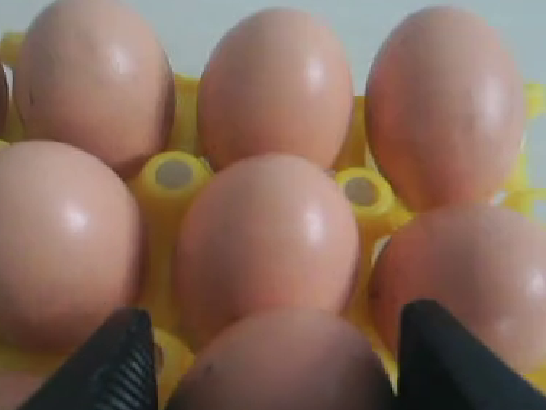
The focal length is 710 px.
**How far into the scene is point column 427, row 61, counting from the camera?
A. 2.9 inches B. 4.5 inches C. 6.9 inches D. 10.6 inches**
C

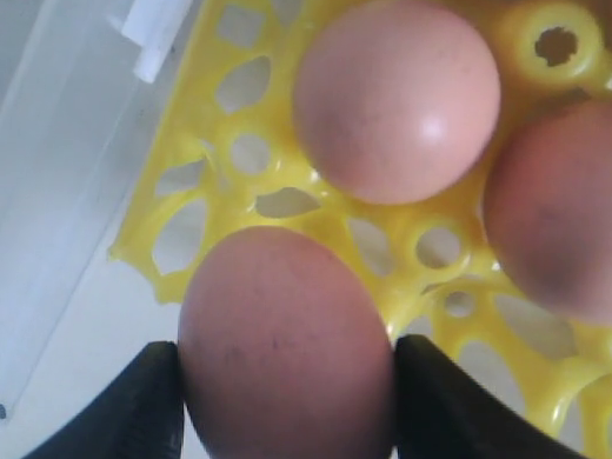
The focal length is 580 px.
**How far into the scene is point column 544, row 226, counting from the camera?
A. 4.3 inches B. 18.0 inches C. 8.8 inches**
A

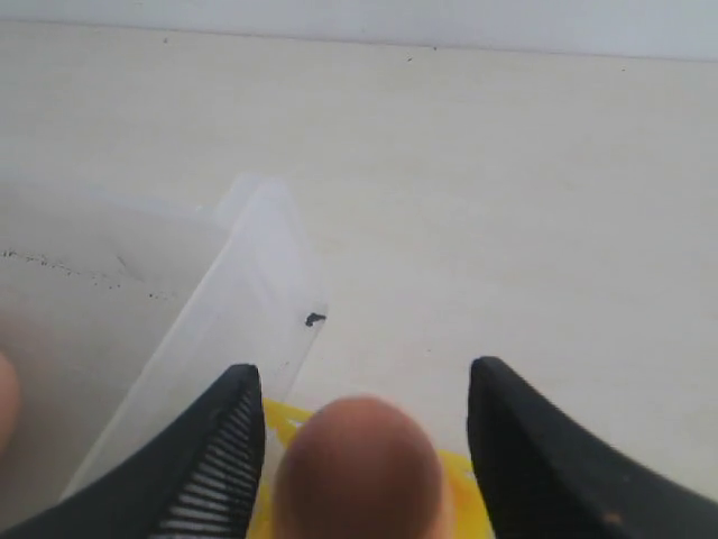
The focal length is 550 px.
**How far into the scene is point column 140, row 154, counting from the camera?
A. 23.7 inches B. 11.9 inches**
B

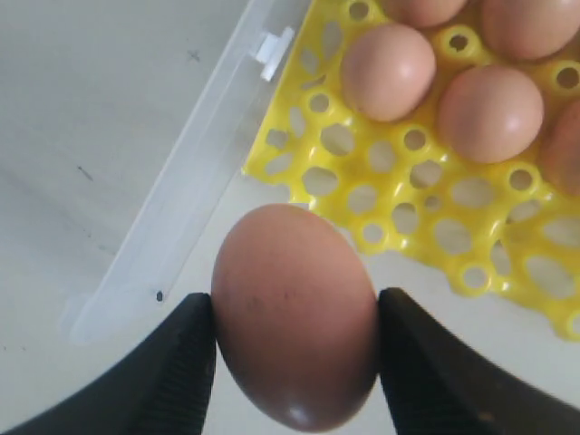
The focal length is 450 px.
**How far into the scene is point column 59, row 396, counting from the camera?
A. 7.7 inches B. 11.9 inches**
B

